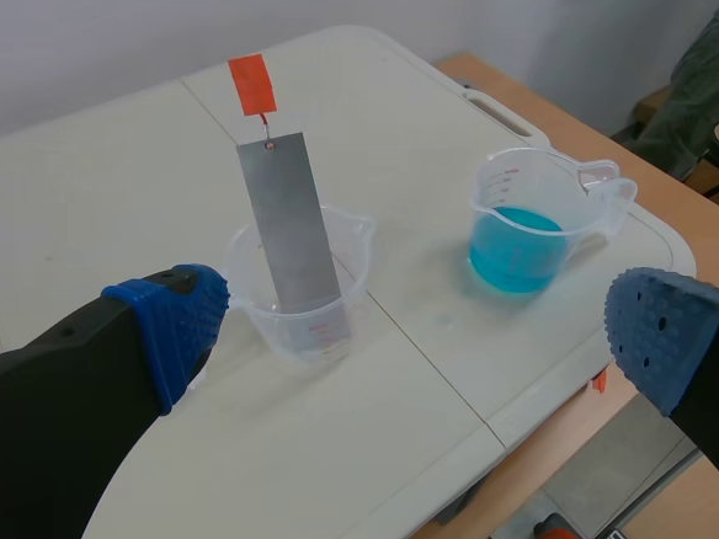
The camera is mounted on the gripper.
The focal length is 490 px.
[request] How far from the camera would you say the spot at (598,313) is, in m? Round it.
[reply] The camera is 0.38 meters from the spot at (598,313).
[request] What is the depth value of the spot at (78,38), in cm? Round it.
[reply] Its depth is about 63 centimeters.
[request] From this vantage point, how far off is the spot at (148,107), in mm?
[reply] Its depth is about 557 millimeters.
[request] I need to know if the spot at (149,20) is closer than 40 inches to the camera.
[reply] Yes.
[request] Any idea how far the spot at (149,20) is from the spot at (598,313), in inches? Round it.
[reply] Roughly 27 inches in a straight line.
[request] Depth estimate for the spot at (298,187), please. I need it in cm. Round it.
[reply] Its depth is about 32 centimeters.
